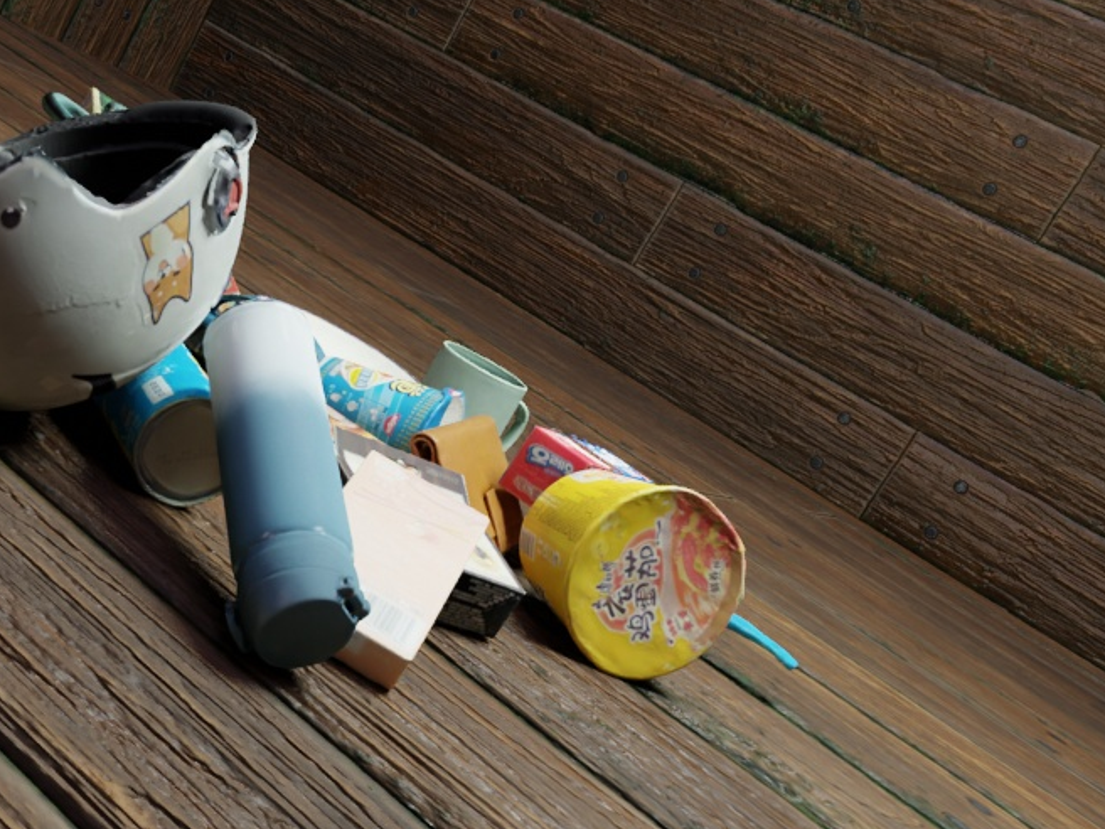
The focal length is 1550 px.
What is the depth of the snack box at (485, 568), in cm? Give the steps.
Edges: (349, 424), (486, 639)
Real size across the view: about 16.4 cm
Size in the image = sqrt((486 - 349)^2 + (639 - 424)^2) = 255 px
Distance = focal length * real size / size in the image = 1550 * 16.4 / 255 = 99.7 cm
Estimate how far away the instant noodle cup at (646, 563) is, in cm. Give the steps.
Edges: (521, 566), (745, 566)
Real size across the view: about 15.9 cm
Size in the image = 745 - 521 = 224 px
Distance = focal length * real size / size in the image = 1550 * 15.9 / 224 = 110.0 cm
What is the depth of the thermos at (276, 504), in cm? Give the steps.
Edges: (234, 295), (309, 666)
Real size across the view: about 19.9 cm
Size in the image = sqrt((309 - 234)^2 + (666 - 295)^2) = 379 px
Distance = focal length * real size / size in the image = 1550 * 19.9 / 379 = 81.4 cm
